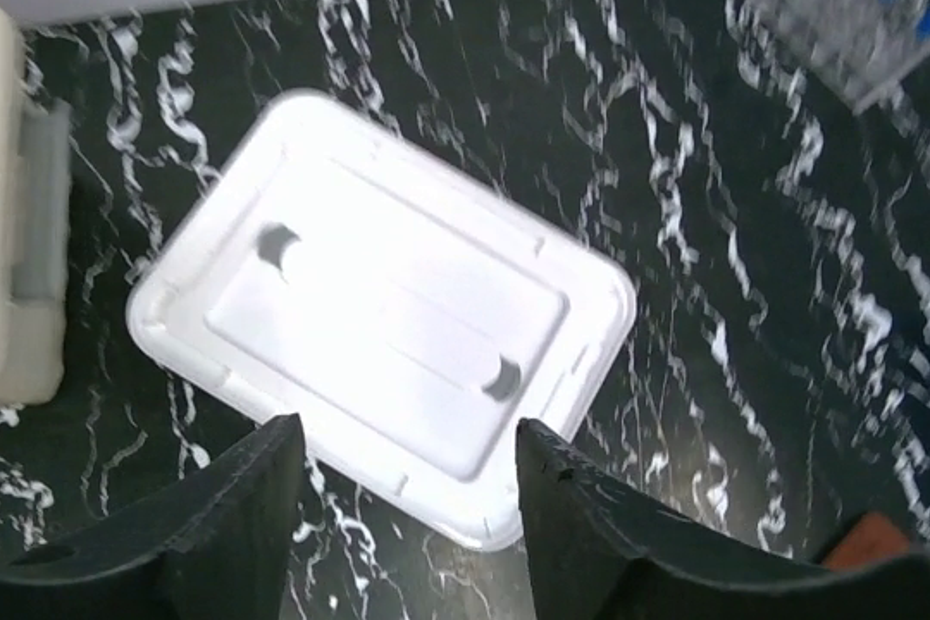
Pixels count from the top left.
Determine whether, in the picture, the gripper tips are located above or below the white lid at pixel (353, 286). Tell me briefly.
The gripper tips appear below the white lid at pixel (353, 286) in the picture.
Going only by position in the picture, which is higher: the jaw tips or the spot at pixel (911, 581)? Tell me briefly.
The jaw tips are higher in the picture.
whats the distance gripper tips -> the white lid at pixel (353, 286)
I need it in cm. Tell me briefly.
About 32.1 cm from the white lid at pixel (353, 286).
